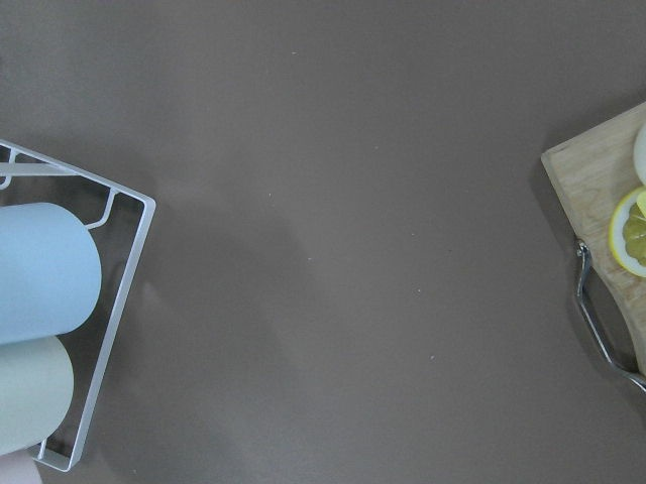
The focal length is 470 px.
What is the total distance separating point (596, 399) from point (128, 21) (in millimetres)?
412

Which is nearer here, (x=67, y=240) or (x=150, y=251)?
(x=67, y=240)

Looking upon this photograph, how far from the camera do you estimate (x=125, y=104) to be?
329 millimetres

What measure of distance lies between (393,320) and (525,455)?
13.5 cm

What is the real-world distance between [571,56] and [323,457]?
1.057 ft

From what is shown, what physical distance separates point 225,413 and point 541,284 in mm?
246

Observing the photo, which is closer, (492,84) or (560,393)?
(492,84)

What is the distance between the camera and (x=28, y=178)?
1.132 feet

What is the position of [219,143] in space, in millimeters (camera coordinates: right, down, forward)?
(-72, -70, 325)

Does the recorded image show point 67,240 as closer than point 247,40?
Yes

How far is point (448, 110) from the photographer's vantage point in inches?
12.00

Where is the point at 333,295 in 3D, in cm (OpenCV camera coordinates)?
(0.7, 3.6, 33.2)

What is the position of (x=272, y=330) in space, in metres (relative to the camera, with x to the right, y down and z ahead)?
(-0.037, 0.062, 0.341)

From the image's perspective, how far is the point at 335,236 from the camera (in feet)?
1.068

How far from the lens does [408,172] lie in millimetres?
313

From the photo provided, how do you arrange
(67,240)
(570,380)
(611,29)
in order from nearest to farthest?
1. (67,240)
2. (611,29)
3. (570,380)

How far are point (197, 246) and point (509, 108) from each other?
231 mm

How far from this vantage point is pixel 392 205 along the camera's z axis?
0.318m

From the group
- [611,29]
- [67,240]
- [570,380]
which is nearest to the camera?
[67,240]

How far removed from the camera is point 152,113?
32.7cm

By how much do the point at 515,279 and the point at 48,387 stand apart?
0.961 ft

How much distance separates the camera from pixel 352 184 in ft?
1.046

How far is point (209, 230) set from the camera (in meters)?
0.335
